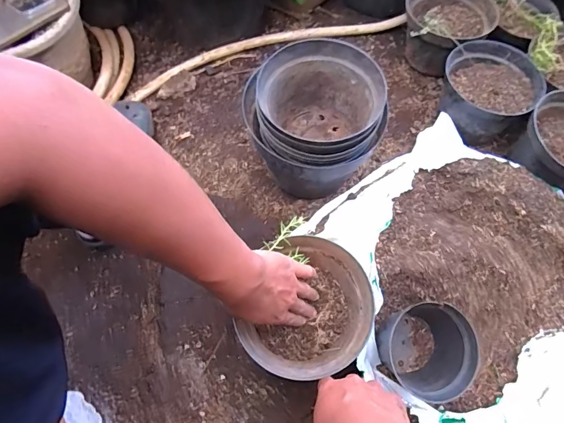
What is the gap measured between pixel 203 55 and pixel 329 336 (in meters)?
0.621

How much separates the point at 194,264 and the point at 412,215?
385 millimetres

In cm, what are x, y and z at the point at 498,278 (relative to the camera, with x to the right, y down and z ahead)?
(33.0, 10.2, 55.6)

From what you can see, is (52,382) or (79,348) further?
(79,348)

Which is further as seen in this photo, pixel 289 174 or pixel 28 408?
pixel 289 174

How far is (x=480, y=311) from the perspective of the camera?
57.4 centimetres

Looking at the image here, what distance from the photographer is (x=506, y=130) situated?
0.754 m

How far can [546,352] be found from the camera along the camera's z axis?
1.777ft

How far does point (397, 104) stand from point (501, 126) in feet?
0.699

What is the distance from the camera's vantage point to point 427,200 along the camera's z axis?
60.7 centimetres

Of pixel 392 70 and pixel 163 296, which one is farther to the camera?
pixel 392 70

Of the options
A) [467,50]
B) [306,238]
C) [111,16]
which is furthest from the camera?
[111,16]

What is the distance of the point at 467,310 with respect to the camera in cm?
56.1

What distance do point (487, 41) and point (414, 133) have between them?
0.694 feet

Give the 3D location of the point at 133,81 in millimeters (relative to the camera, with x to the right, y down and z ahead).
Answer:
(-301, -265, 796)

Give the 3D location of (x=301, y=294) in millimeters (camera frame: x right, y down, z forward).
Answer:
(27, 112, 508)

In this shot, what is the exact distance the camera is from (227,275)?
1.182ft

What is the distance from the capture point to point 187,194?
0.988 ft

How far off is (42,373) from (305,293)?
29.3 centimetres

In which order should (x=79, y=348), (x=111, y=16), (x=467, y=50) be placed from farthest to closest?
(x=111, y=16) > (x=467, y=50) > (x=79, y=348)

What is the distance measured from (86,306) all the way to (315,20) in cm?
75.2

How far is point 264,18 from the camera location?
89.2cm

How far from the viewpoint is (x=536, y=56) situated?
2.230ft
